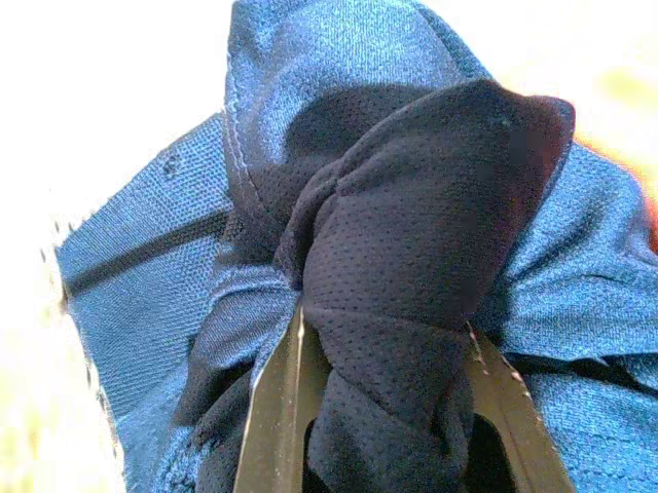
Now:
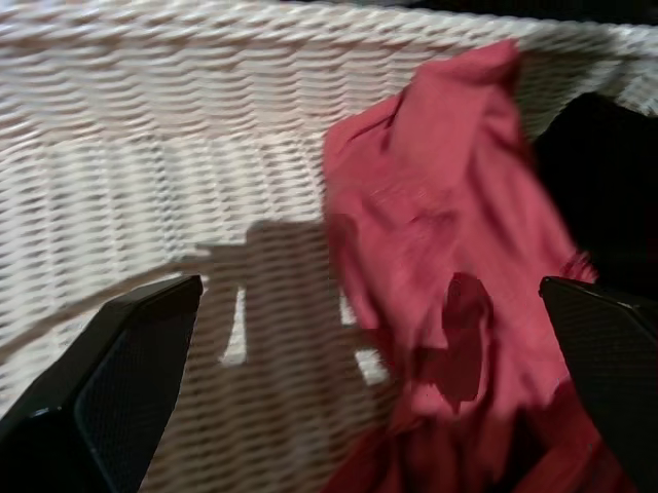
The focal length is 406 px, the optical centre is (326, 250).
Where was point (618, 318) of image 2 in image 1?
on the gripper
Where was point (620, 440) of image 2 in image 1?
on the gripper
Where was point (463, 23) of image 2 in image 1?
out of view
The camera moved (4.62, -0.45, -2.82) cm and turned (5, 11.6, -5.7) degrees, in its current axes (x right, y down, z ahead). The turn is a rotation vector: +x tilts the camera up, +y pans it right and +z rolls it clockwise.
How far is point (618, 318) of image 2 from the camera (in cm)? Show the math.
Match in image 1: it moves with the camera, so can't triangulate
Depth by eye ≈ 8.1 cm
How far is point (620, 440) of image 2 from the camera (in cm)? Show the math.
Match in image 1: it moves with the camera, so can't triangulate
Depth by eye ≈ 8.0 cm
